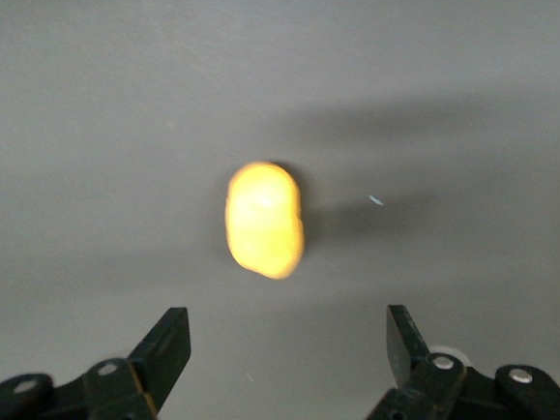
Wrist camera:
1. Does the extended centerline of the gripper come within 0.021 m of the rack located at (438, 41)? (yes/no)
There isn't a rack in this view.
2. Where in the image can you see a potato?
(263, 219)
